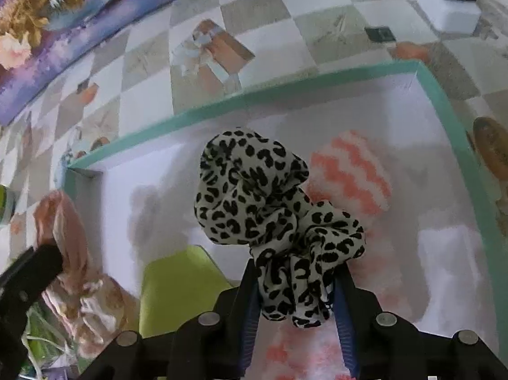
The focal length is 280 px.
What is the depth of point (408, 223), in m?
0.160
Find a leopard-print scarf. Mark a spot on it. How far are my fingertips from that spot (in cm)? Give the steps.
Where the fingertips would meet: pixel (294, 270), depth ≈ 12.9 cm
Leopard-print scarf: pixel (269, 201), depth ≈ 11.5 cm
Ahead = object depth - fingertip depth = 11.5 - 12.9 = -1.4 cm
Right of the fingertips ≈ -1.0 cm
Down from the fingertips ≈ -3.3 cm
Total distance = √(ahead² + right² + down²) = √((-1.4)² + (-1.0)² + (-3.3)²) = 3.7 cm
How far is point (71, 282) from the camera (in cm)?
11.5
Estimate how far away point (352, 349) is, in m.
0.068
